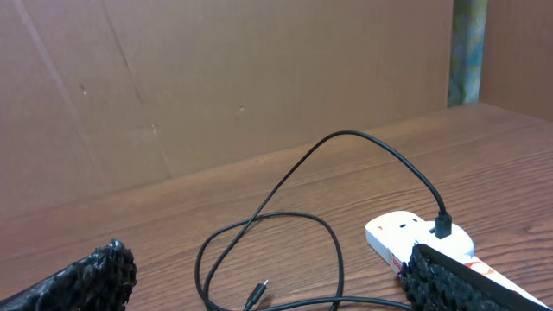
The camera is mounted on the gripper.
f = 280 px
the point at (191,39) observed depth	53.6 centimetres
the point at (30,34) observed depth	50.3 centimetres
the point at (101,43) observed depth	52.1 centimetres
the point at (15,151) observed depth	57.4 centimetres
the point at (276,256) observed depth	35.0 centimetres
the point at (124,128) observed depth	58.3 centimetres
